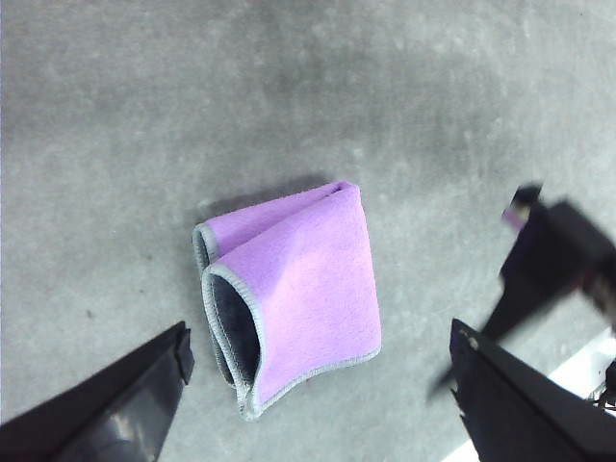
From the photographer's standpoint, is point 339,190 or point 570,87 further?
point 570,87

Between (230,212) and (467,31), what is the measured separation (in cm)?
27.7

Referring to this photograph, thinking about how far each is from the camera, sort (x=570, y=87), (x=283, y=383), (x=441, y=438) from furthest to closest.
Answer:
(x=570, y=87), (x=441, y=438), (x=283, y=383)

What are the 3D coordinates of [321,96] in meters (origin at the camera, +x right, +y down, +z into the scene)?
(0.001, -0.095, 0.312)

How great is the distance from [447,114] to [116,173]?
0.895ft

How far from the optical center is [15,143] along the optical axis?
21.6 cm

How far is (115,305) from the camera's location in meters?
0.25

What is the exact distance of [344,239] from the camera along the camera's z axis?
11.29 inches

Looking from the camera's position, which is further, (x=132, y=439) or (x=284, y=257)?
(x=284, y=257)

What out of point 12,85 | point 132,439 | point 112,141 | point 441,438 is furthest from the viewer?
point 441,438

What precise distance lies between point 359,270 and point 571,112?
0.36 m

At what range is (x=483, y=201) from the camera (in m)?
0.42

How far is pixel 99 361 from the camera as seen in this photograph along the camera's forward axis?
0.25 meters

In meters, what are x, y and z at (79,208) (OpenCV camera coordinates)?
(-0.128, -0.012, 0.234)

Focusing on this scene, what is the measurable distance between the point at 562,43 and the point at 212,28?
393mm

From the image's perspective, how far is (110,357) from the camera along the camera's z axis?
0.25m

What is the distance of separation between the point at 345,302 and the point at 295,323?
0.04 m

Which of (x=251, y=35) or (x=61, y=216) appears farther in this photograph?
(x=251, y=35)

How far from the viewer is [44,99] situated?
0.22 m

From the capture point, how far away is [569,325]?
21.03 inches

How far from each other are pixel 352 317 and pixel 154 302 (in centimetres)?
13.0

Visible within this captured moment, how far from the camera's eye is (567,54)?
0.48m

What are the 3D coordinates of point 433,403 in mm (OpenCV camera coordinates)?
(105, 161, 408)
